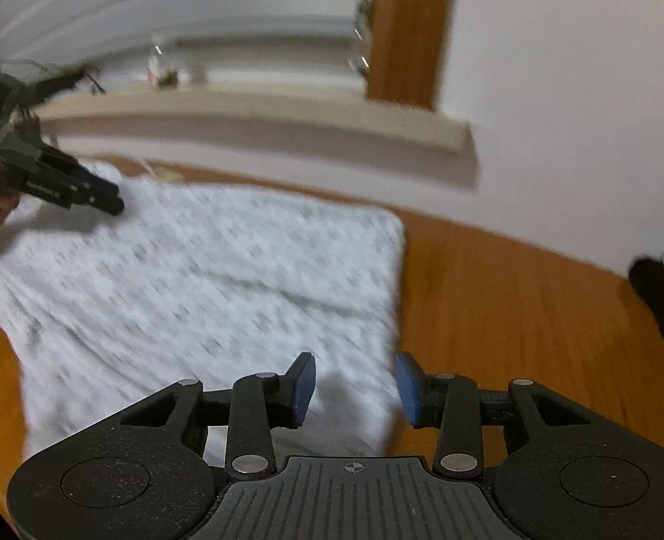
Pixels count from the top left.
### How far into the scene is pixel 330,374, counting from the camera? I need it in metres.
0.176m

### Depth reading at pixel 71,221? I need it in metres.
0.274m

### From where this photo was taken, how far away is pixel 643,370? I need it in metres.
0.187m

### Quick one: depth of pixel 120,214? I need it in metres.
0.286m

